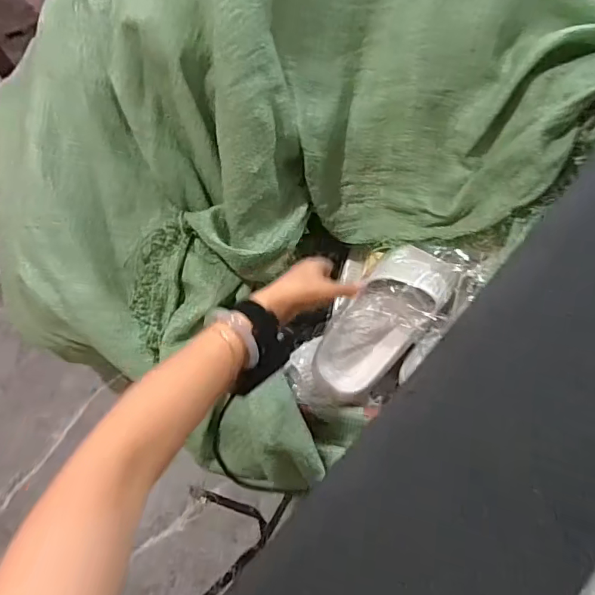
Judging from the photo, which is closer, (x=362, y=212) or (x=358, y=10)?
(x=358, y=10)

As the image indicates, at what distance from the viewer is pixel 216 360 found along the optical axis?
0.422 metres

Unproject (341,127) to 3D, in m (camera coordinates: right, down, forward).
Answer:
(0.063, -0.246, 0.655)

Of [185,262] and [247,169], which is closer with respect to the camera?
[247,169]

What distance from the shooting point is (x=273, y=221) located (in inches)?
25.64

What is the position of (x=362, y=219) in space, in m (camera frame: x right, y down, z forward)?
(0.103, -0.124, 0.733)

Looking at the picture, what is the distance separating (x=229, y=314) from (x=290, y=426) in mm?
227

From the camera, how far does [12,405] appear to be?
3.879 feet

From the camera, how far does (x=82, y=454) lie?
13.38 inches

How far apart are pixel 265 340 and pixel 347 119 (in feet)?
1.187

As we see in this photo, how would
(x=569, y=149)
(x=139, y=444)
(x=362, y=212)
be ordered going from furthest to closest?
1. (x=362, y=212)
2. (x=569, y=149)
3. (x=139, y=444)

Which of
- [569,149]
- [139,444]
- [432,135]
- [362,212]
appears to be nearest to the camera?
[139,444]

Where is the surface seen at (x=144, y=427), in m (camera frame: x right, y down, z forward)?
(-0.108, 0.090, 0.365)

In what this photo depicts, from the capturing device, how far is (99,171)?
62.4 centimetres

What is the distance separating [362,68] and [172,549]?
97.3cm

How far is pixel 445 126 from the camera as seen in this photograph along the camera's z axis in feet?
2.118

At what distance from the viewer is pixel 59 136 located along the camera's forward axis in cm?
60.1

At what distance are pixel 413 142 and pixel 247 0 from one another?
29.4 cm

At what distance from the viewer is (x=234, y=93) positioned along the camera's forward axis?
20.69 inches

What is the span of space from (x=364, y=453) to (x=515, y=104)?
1.731 ft

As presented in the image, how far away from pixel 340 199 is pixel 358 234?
6.4 cm

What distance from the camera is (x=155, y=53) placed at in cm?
53.6
